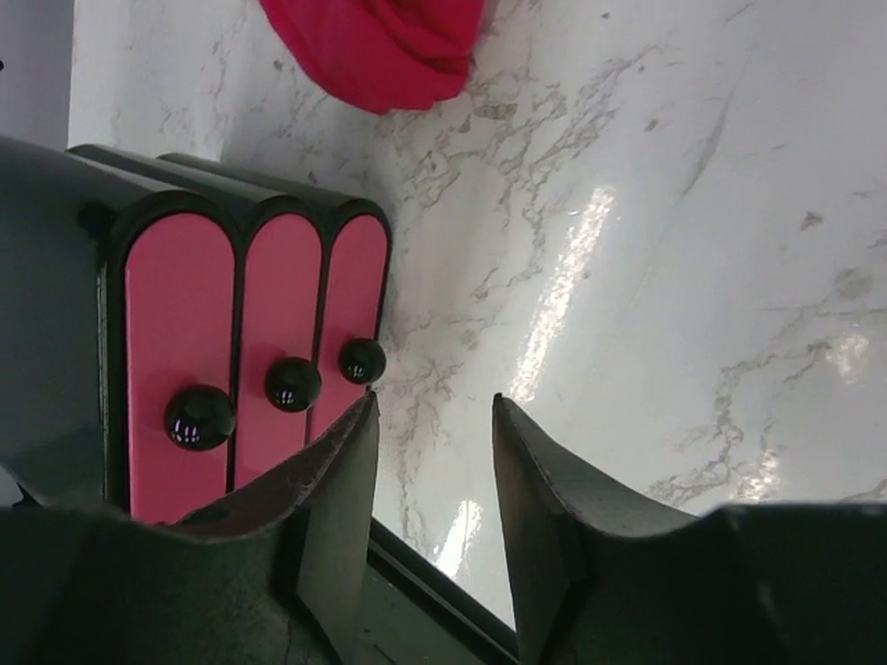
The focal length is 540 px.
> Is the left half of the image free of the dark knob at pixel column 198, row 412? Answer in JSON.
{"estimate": "no"}
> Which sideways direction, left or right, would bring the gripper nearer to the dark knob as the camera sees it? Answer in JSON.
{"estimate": "left"}
